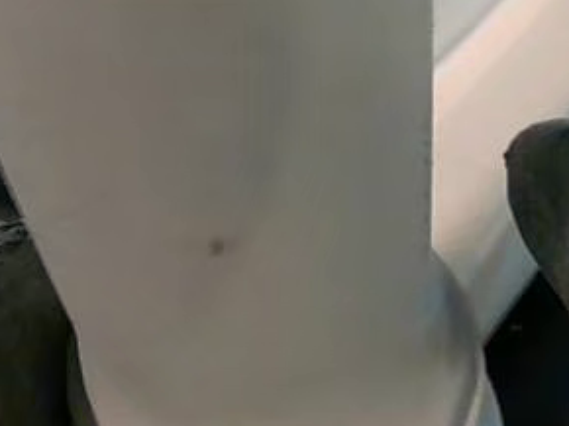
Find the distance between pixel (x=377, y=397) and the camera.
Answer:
about 0.077 m
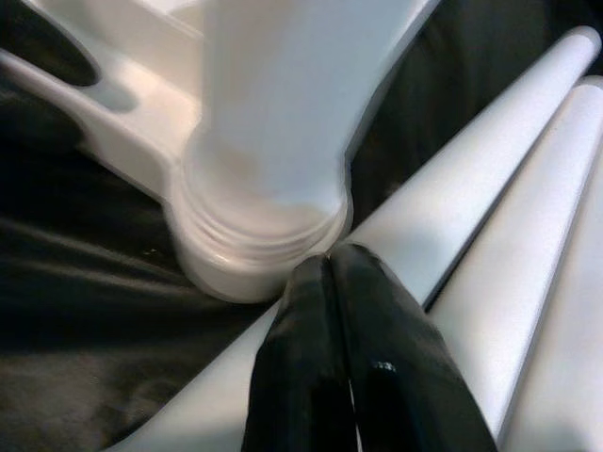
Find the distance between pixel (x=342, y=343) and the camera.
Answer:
about 0.064 m
